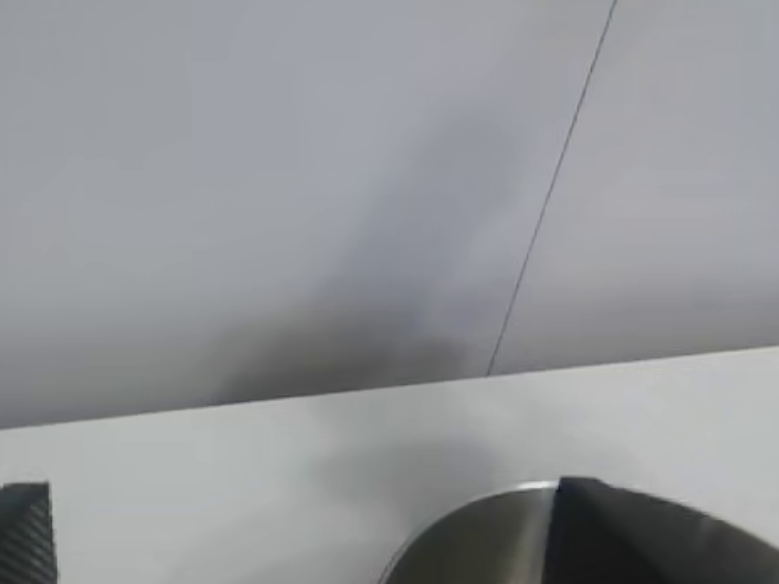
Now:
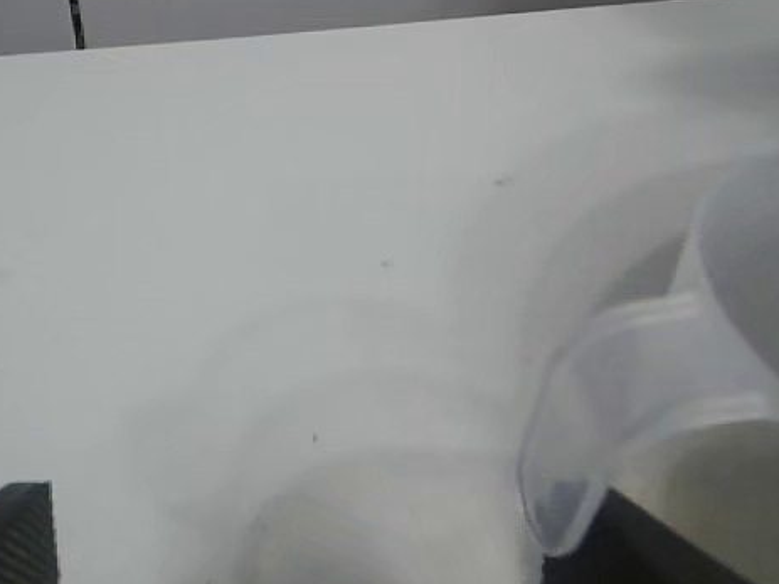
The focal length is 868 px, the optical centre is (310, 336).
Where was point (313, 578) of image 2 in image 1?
out of view
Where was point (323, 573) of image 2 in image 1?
out of view
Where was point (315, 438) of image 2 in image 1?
out of view
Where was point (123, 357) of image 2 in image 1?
out of view
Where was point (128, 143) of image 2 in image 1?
out of view
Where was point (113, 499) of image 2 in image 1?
out of view
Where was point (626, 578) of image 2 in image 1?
on the gripper
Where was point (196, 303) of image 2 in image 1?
out of view
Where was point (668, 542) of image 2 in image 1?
on the gripper
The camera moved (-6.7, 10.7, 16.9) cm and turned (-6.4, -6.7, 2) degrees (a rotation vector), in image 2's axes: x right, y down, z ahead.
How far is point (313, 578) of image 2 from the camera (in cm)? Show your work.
Match in image 1: out of view, so can't triangulate
Depth by eye: about 16.7 cm
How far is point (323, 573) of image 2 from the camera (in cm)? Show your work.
Match in image 1: out of view, so can't triangulate
Depth by eye: about 16.8 cm
